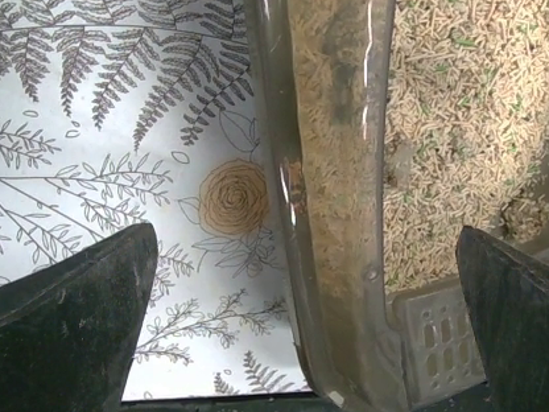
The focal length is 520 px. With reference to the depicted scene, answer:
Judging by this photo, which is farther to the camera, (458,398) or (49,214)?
(458,398)

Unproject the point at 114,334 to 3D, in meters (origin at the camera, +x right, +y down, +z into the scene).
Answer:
(-0.037, 0.029, 0.123)

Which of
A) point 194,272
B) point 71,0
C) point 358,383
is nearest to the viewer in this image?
point 71,0

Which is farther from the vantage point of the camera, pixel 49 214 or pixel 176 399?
pixel 176 399

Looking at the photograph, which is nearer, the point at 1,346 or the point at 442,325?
the point at 1,346

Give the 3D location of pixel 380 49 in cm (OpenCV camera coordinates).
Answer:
(3.2, -4.6, 14.9)

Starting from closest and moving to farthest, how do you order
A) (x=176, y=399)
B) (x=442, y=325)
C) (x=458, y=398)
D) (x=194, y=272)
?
(x=442, y=325) < (x=194, y=272) < (x=176, y=399) < (x=458, y=398)

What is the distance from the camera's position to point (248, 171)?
253mm

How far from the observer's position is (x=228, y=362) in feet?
0.949

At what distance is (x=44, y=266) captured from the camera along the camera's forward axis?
0.228 m

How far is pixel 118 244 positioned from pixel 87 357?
28 millimetres

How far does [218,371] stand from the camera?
289mm

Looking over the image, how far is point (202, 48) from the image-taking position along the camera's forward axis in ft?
0.734

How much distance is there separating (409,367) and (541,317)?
0.473ft

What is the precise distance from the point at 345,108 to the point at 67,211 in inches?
5.16

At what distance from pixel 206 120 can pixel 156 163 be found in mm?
29

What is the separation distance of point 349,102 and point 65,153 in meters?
0.123

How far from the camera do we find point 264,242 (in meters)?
0.272

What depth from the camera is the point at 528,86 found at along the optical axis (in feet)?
0.988

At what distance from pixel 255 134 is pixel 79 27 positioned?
0.290 feet

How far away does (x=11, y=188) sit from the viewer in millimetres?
212

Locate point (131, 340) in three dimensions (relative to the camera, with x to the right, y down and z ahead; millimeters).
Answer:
(-36, 34, 136)

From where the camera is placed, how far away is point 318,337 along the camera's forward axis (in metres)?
0.214
